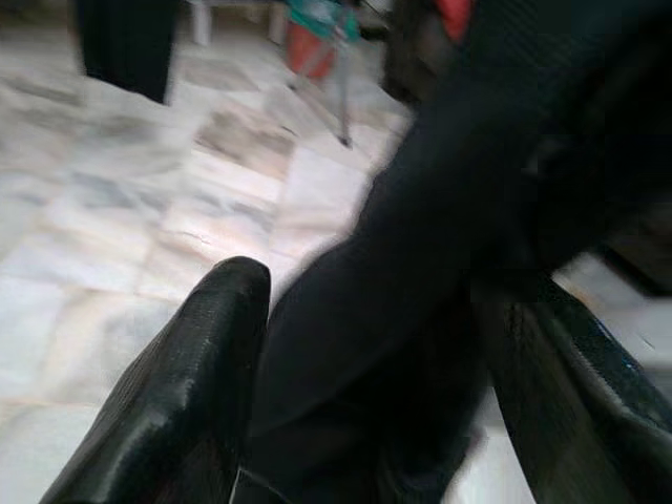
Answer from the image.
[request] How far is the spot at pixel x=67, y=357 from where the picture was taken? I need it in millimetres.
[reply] Around 793mm.
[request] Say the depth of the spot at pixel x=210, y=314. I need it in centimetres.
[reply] Around 6.8cm.
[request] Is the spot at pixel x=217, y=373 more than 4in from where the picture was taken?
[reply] Nope.
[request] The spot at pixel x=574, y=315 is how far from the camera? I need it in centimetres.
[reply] Around 7.0cm.
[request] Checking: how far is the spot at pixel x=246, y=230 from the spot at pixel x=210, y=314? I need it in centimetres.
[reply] Around 105.2cm.
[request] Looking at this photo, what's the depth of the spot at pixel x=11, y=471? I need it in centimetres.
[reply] Around 66.1cm.
